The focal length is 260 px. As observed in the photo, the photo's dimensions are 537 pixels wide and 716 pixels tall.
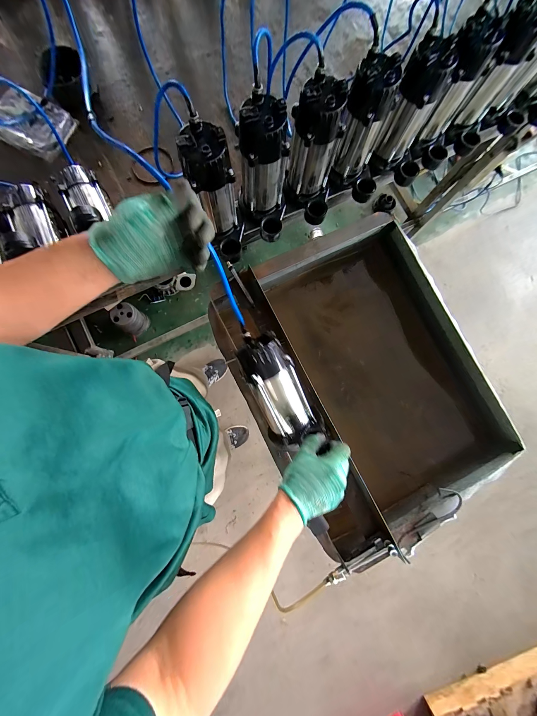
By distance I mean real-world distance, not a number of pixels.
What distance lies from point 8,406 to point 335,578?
66.8 cm

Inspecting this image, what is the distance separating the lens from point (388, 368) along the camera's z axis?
0.79 m

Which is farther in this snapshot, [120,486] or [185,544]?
[185,544]

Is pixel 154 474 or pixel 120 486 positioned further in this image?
pixel 154 474

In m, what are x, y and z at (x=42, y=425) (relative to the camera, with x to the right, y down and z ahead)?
(-0.174, 0.052, 0.198)

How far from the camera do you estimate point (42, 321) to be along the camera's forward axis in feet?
1.10

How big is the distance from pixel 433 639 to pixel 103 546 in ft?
6.09

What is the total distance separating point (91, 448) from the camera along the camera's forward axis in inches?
9.14

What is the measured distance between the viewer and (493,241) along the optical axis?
162.7cm

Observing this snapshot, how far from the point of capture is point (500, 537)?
126.3cm

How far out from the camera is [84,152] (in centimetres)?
69.4

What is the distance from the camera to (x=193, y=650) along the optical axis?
11.04 inches

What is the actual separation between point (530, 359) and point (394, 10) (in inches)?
67.94

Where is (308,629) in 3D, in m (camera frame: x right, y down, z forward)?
(0.199, 1.353, 1.282)

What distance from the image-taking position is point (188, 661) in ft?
0.90

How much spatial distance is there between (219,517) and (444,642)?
124.4 cm

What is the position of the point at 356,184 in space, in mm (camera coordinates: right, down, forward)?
(232, -456, 677)

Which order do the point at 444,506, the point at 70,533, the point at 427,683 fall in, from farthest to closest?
the point at 427,683, the point at 444,506, the point at 70,533

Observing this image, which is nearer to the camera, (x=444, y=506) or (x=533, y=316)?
(x=444, y=506)

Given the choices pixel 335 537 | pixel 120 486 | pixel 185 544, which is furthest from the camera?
pixel 335 537

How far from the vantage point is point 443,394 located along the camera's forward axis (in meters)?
0.74

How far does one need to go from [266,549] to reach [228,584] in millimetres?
60

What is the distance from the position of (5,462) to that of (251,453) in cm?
124.0
